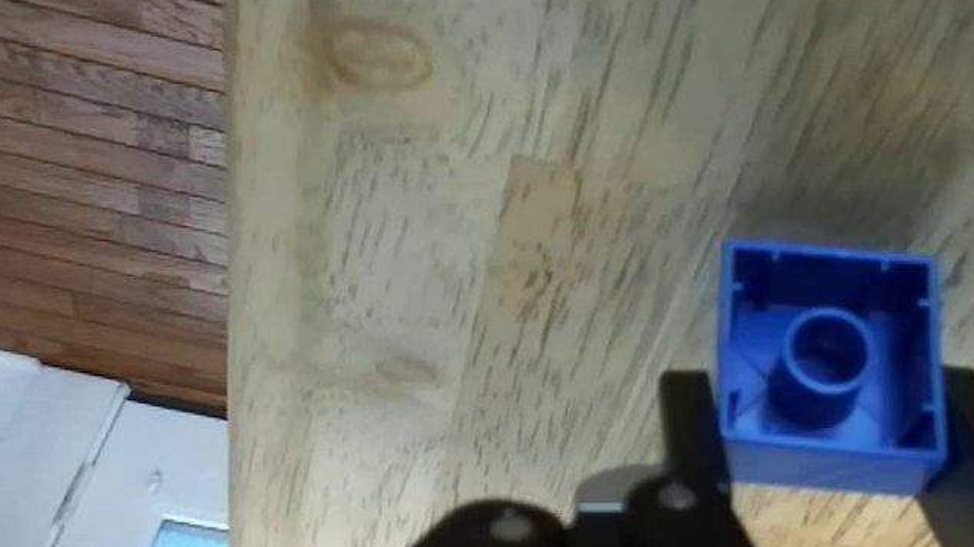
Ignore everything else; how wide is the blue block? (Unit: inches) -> 1.2 inches.
